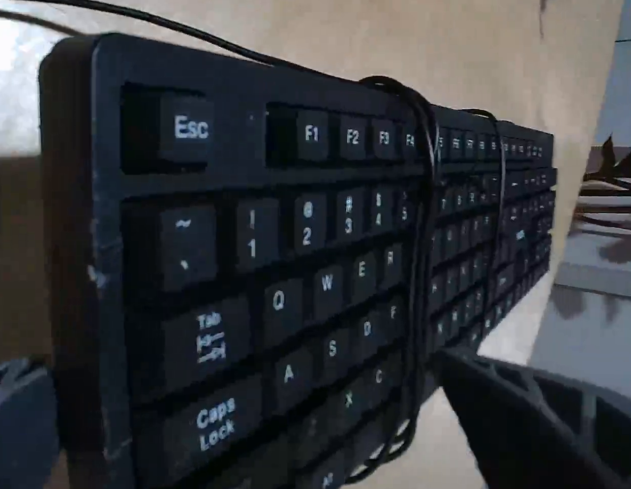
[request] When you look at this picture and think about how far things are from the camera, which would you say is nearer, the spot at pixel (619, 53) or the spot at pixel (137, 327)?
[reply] The spot at pixel (137, 327)
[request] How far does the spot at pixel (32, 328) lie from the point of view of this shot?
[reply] Approx. 6.3in
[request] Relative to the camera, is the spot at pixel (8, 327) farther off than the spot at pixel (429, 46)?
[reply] No
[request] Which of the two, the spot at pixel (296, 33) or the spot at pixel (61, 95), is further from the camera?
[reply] The spot at pixel (296, 33)
